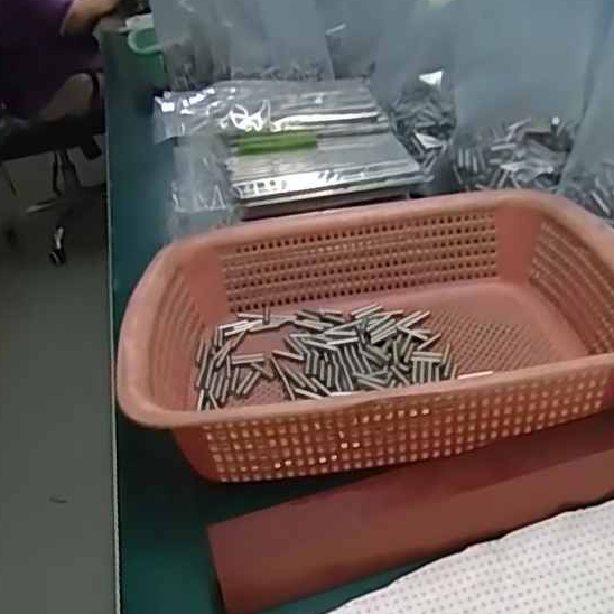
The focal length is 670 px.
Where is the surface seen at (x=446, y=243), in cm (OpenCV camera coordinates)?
(10.5, -4.7, 50.4)

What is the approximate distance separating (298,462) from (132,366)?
103 mm

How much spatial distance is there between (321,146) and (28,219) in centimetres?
225.3

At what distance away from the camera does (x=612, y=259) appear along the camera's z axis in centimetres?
38.8

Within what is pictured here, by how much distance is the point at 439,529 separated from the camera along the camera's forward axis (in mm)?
322

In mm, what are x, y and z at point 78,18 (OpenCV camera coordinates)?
(-657, -830, 1946)

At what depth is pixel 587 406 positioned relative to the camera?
0.346 meters

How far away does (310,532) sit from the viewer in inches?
12.19

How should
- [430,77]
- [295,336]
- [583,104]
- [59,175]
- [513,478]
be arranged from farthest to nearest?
[59,175] → [430,77] → [583,104] → [295,336] → [513,478]

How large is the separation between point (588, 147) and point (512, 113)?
76 mm

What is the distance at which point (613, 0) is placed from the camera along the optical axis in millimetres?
529

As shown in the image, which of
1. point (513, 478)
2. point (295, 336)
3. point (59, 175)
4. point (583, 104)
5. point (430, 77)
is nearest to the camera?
point (513, 478)

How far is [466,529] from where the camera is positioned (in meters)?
0.325

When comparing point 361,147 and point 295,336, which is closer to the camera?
point 295,336

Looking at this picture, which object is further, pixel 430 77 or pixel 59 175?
pixel 59 175

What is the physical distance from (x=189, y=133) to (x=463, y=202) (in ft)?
0.753

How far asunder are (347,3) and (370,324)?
482 mm

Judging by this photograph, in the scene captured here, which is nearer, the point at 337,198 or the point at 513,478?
the point at 513,478

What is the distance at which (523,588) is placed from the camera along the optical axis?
304mm

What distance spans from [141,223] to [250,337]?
0.263m

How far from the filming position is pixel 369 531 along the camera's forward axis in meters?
0.313

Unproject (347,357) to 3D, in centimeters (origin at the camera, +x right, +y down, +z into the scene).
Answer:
(2.9, 3.6, 46.9)

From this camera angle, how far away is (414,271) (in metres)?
0.515
